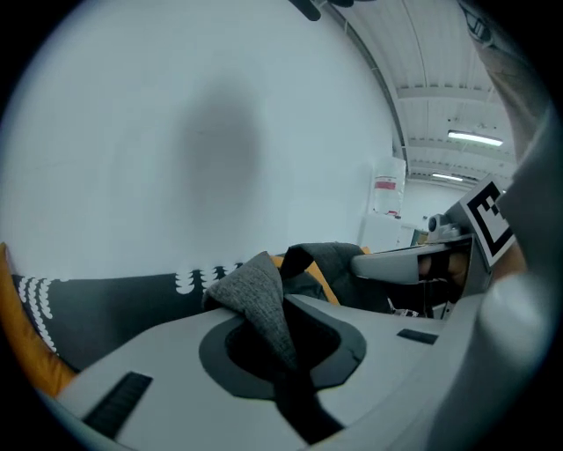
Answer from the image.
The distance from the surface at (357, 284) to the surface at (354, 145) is 96.3 centimetres.
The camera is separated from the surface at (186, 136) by 25.8 centimetres.
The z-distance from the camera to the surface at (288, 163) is 47.1 centimetres.
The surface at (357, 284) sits 13.8 centimetres from the camera.
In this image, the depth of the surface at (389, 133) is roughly 141.3 centimetres.
